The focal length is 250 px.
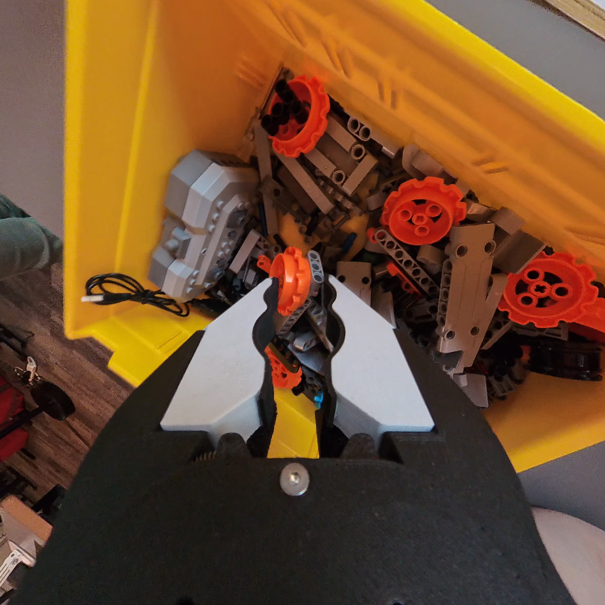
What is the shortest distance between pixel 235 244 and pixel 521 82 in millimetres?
171

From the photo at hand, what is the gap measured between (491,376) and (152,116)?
0.817 ft

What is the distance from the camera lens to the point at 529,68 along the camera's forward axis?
4.88 inches

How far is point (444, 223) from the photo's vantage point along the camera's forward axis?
132 millimetres

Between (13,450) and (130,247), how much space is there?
14.402 ft

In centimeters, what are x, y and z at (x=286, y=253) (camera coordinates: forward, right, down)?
(14.4, -0.9, -2.8)

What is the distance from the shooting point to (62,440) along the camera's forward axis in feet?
8.556

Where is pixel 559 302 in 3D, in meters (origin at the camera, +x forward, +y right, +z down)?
(0.132, 0.133, 0.000)

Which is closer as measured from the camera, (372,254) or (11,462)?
(372,254)

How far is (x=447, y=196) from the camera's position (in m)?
0.124

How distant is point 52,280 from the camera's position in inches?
60.43

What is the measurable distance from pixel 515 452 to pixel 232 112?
27.2cm

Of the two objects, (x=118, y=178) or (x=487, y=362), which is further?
(x=487, y=362)

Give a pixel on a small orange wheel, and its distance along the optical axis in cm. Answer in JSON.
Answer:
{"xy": [290, 281], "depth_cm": 13.4}

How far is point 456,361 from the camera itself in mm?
150

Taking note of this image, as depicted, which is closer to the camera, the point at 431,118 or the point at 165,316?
the point at 431,118

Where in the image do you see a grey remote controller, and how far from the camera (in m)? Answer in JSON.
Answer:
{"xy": [203, 222], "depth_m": 0.146}

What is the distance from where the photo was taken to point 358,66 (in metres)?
0.093

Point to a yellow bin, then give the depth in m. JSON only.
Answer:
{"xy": [137, 98], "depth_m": 0.111}

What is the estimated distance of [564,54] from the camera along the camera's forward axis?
119mm

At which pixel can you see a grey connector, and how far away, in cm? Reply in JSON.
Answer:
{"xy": [316, 270], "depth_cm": 13.9}

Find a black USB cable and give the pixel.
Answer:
(131, 291)
